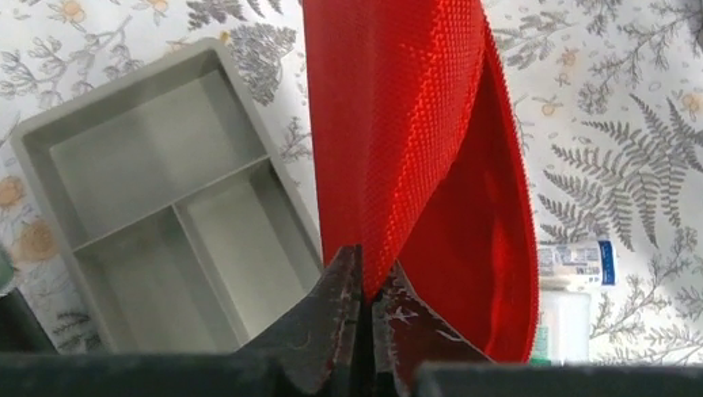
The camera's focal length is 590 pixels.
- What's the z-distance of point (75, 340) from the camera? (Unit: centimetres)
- 38.3 cm
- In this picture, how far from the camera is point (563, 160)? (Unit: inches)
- 16.0 in
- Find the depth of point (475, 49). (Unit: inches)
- 4.3 in
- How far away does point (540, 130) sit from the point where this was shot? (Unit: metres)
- 0.409 m
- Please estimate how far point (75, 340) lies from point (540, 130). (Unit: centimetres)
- 34.4 cm
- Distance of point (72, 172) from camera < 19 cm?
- no
